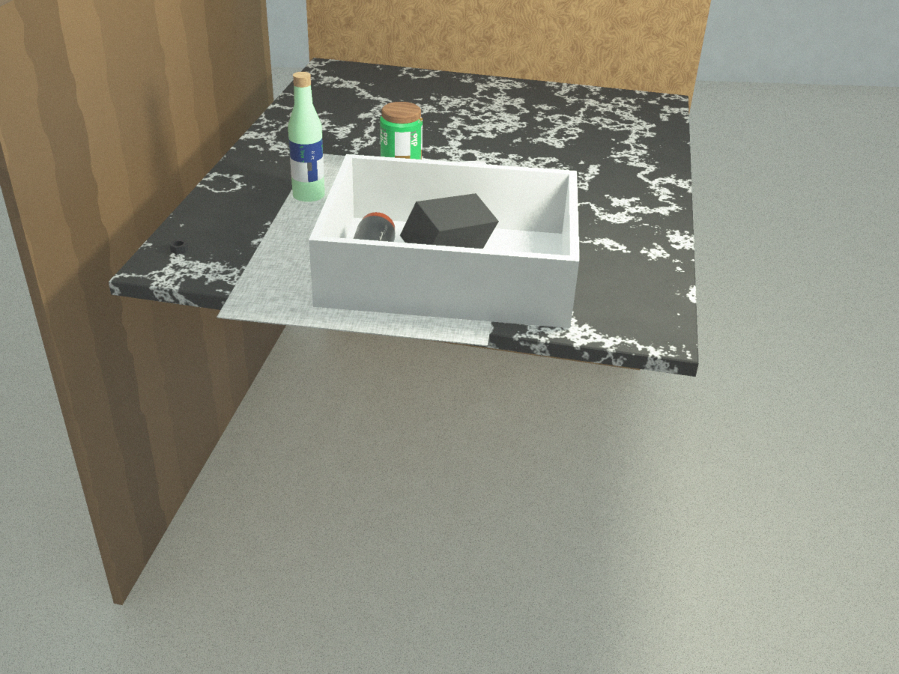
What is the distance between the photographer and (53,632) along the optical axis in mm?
1943

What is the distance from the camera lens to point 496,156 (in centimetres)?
193.6

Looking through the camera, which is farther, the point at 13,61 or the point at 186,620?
the point at 186,620

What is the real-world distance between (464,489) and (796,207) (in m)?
2.012

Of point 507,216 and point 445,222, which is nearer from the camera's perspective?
point 445,222

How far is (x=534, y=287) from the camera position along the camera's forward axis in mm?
1407

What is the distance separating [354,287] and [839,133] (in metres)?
3.432

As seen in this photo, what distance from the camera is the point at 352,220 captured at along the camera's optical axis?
1686 mm

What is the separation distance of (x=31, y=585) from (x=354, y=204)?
112.6 cm

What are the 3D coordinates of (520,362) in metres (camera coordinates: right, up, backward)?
(0.206, -0.073, -2.746)

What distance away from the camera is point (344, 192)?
62.30 inches

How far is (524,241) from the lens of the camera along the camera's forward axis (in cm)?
164.8

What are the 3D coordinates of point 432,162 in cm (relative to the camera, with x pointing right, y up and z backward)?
(-2.9, 30.0, -162.3)

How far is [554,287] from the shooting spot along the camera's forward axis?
140.4 cm

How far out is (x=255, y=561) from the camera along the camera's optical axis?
6.932 feet

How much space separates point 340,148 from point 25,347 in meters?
1.336

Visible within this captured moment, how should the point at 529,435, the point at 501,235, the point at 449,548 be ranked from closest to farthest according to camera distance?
the point at 501,235, the point at 449,548, the point at 529,435
